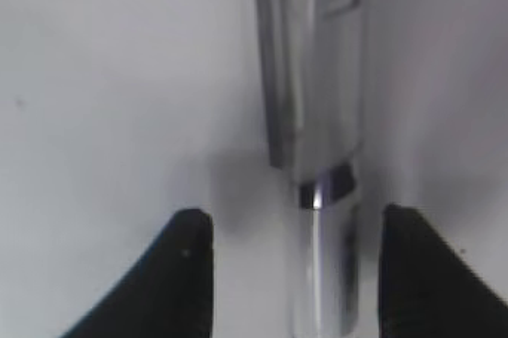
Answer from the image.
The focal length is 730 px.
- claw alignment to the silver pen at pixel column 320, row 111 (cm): right by 0.3, then up by 3.0
